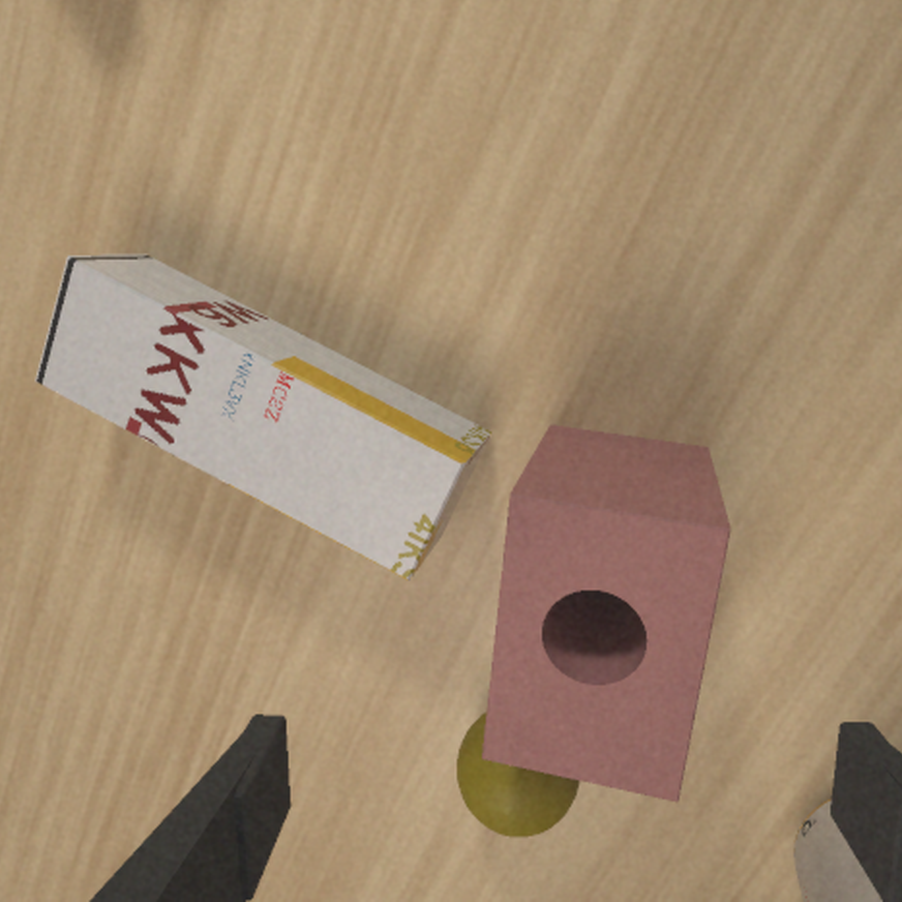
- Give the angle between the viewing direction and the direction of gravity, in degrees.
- 21 degrees
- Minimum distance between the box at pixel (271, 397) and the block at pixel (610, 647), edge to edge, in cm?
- 1.8 cm
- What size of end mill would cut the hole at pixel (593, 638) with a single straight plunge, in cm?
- 2.4 cm
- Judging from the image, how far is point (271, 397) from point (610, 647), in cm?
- 11.4 cm
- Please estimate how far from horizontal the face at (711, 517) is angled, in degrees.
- 89 degrees
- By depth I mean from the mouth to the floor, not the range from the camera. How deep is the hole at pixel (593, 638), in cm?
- 4.3 cm
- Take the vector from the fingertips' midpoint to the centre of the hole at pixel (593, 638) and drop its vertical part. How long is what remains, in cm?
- 0.3 cm
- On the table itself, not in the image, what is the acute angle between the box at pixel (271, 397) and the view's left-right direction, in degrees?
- 24 degrees
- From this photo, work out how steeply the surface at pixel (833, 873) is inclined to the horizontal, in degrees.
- 90 degrees
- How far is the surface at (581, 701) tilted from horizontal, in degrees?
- 0 degrees
